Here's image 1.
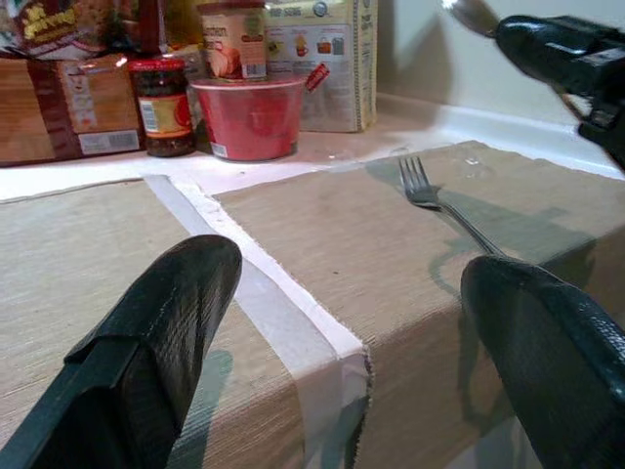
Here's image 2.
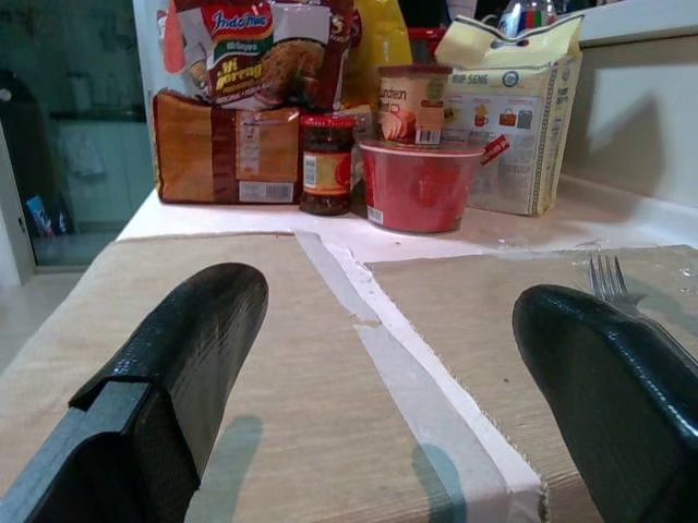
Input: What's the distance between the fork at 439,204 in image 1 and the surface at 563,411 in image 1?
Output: 10.6 inches
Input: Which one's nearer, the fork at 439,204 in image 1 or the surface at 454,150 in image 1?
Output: The fork at 439,204 in image 1
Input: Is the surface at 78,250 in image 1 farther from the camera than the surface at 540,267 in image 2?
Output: No
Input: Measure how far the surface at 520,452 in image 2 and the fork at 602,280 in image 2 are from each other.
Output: 8.8 inches
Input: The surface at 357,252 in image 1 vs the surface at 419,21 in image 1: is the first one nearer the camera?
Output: Yes
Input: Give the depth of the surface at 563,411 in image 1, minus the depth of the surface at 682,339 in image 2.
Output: -7.9 inches
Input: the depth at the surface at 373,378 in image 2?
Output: 8.8 inches
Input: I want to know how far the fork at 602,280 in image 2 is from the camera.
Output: 13.9 inches
